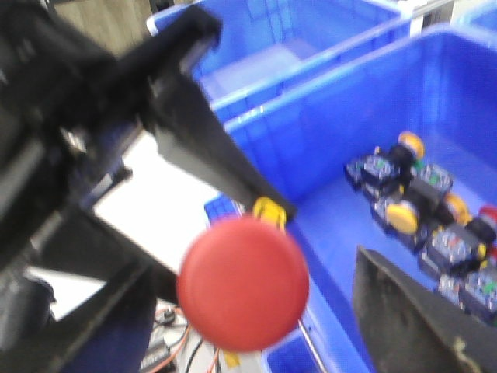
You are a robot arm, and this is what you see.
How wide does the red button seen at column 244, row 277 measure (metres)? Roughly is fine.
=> 0.04 m
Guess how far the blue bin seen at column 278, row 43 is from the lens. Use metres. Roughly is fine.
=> 0.90 m
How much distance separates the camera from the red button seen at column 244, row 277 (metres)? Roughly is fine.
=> 0.11 m
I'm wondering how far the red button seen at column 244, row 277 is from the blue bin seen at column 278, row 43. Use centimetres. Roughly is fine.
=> 87 cm
